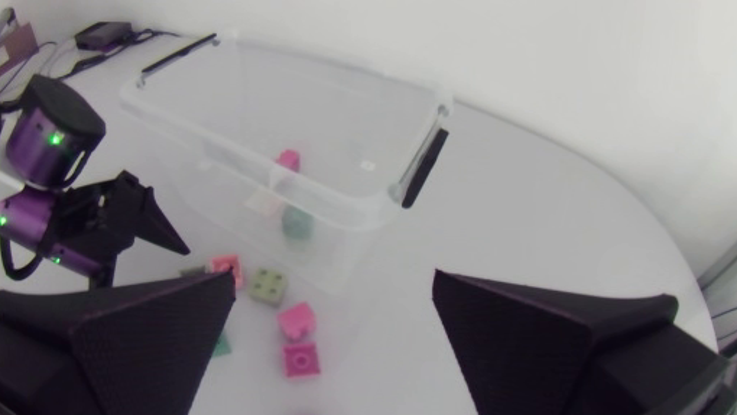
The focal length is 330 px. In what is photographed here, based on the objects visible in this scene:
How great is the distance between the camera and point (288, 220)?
0.852 ft

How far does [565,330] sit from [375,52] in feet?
2.169

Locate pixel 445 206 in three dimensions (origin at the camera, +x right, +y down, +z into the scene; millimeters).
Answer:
(105, -1, 436)

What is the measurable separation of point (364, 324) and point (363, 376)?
0.180ft

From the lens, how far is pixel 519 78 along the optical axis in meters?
0.547

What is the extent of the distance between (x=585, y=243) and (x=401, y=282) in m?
0.314

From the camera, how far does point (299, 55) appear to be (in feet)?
1.094

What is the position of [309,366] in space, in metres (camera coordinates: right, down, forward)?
(-0.049, 0.142, 0.266)

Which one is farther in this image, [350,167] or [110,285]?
[350,167]

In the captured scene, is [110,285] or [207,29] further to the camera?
[207,29]

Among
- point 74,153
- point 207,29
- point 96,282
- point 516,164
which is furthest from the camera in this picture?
point 207,29

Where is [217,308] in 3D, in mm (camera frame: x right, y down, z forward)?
(-43, 30, 85)

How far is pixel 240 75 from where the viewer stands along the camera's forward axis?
14.83 inches

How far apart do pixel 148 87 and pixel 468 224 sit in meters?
0.415

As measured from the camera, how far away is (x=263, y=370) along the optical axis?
0.890 feet

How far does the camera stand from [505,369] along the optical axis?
65mm

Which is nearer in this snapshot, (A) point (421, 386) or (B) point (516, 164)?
(A) point (421, 386)

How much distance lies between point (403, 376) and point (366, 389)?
0.039 metres

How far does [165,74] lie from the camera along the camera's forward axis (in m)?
0.278

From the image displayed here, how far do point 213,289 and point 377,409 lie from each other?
0.250 metres

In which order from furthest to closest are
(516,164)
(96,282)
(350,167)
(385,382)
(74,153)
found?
1. (516,164)
2. (350,167)
3. (385,382)
4. (96,282)
5. (74,153)

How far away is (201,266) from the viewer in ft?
1.075

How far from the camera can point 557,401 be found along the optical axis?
4.7cm
